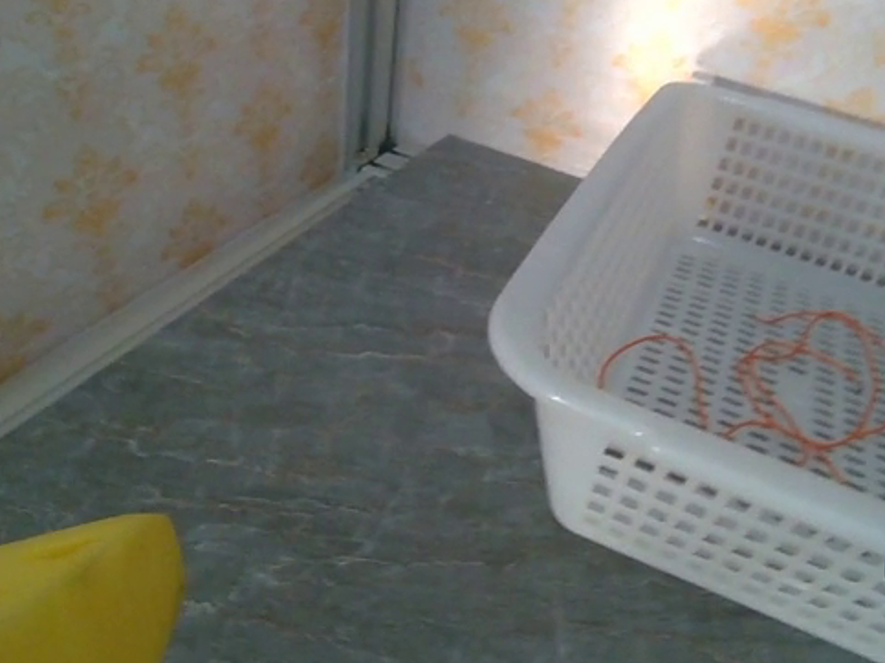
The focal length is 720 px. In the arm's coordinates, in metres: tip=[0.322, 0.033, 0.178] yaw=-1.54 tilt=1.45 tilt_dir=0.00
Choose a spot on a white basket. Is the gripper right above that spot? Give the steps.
White basket: at (737, 206)
Where the gripper would land: below the picture
Offset right in the picture: about 0.169 m
Offset up in the picture: about 0.389 m
Picture right, in the arm's axes = (cos(yaw), sin(yaw)) = (cos(-1.54), sin(-1.54)) = (0.031, -1.000)
Picture up, in the arm's axes = (-sin(yaw), cos(yaw)) = (1.000, 0.031)
Move = offset right * picture right + offset up * picture up = 0.169 * (0.031, -1.000) + 0.389 * (1.000, 0.031) = (0.394, -0.157) m
Goal = tip + move = (0.322, 0.033) + (0.394, -0.157) = (0.716, -0.124) m
Length of the move = sqrt(0.394^2 + (-0.157)^2) = 0.424 m
Lined up (within 0.02 m)? 0.424 >= 0.02, so no
